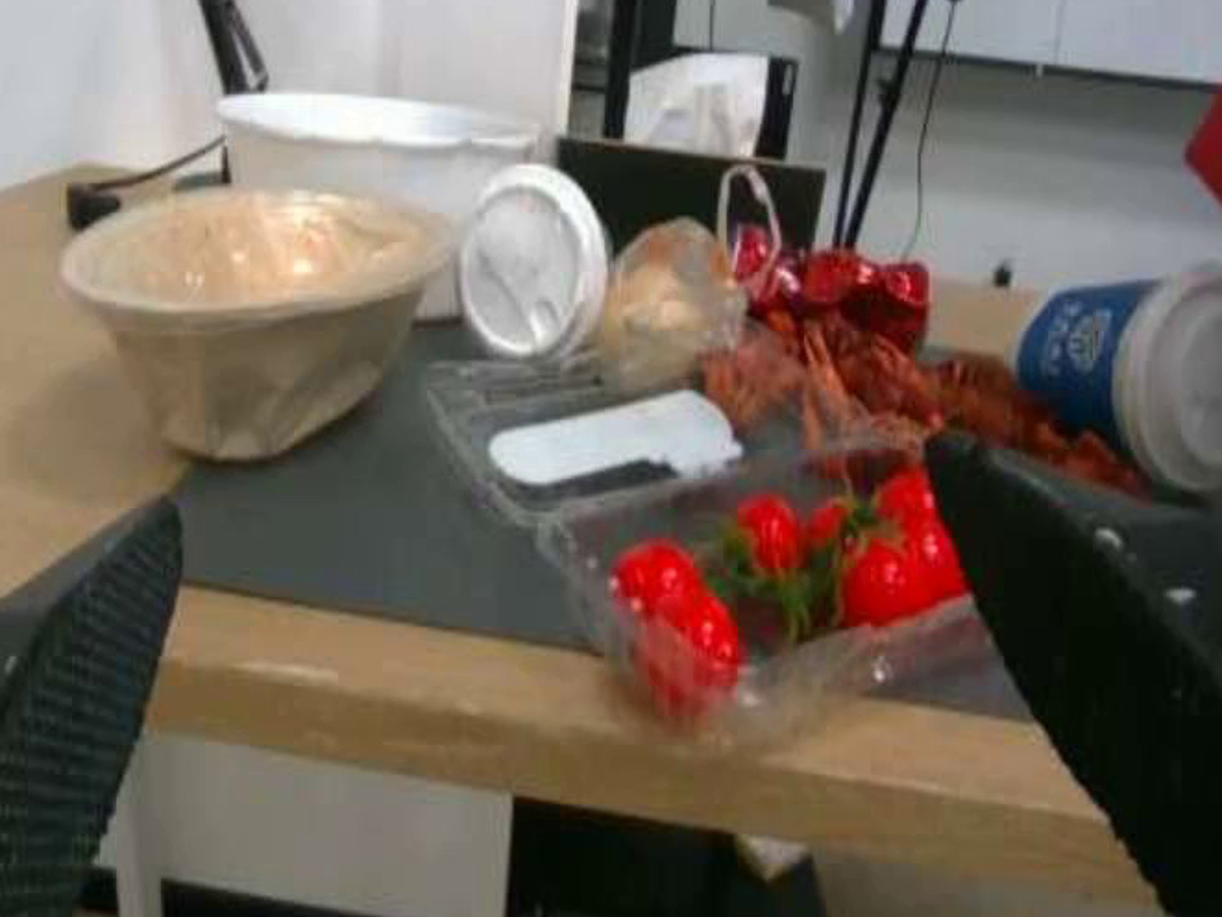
width of the paper bowl at column 250, row 305 in scene (inches): 4.6
camera range to the white bowl at column 370, row 146 (inches): 19.5
the paper bowl at column 250, row 305 distance to camera (inches): 12.5
